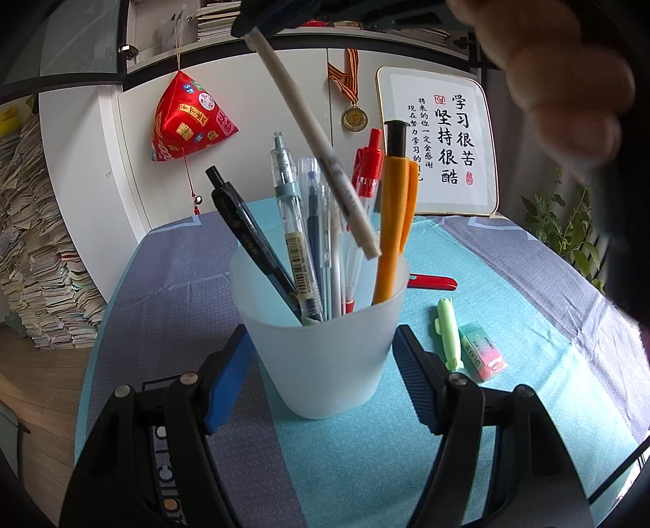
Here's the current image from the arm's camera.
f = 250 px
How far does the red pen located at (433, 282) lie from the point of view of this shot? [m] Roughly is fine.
0.22 metres.
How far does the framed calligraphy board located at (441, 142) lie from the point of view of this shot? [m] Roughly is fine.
0.31 metres.
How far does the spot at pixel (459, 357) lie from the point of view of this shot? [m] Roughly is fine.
0.15 metres.
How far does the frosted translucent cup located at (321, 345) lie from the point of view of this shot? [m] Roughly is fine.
0.08 metres.
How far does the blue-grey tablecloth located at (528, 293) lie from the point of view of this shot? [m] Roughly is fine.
0.20 metres.
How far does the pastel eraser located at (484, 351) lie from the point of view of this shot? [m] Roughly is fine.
0.14 metres.
